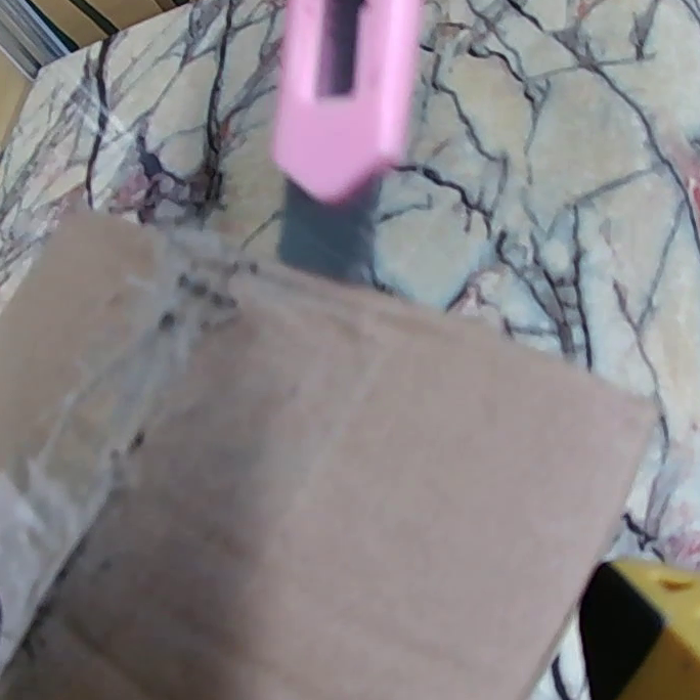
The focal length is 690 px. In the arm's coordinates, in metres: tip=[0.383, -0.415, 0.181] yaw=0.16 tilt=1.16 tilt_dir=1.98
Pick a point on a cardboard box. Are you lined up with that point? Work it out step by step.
Cardboard box: at (324, 515)
Where the gripper would land if lowered straight down: (254, 586)
Gap right in the picture ≈ 0.014 m
Gap up in the picture ≈ 0.007 m
Picture right, in the arm's axes = (cos(yaw), sin(yaw)) = (cos(0.16), sin(0.16)) = (0.987, 0.159)
Picture up, in the arm's axes = (-sin(yaw), cos(yaw)) = (-0.159, 0.987)
Move = gap right · picture right + gap up · picture up = 0.014 · (0.987, 0.159) + 0.007 · (-0.159, 0.987) = (0.013, 0.009) m
New position = tip + move = (0.383, -0.415) + (0.013, 0.009) = (0.396, -0.406) m
Length of the move = √(0.013² + 0.009²) = 0.016 m
Lined up (within 0.02 m)? 0.016 < 0.02, so yes
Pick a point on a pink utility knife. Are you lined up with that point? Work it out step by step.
Pink utility knife: at (347, 75)
Where the gripper would land if lowered straight down: (254, 586)
Gap right in the picture ≈ 0.027 m
Gap up in the picture ≈ 0.080 m
Picture right, in the arm's axes = (cos(yaw), sin(yaw)) = (cos(0.16), sin(0.16)) = (0.987, 0.159)
Picture up, in the arm's axes = (-sin(yaw), cos(yaw)) = (-0.159, 0.987)
Move = gap right · picture right + gap up · picture up = 0.027 · (0.987, 0.159) + 0.080 · (-0.159, 0.987) = (0.014, 0.083) m
New position = tip + move = (0.383, -0.415) + (0.014, 0.083) = (0.397, -0.332) m
Length of the move = √(0.014² + 0.083²) = 0.084 m
Lined up (within 0.02 m)? 0.084 ≥ 0.02, so no
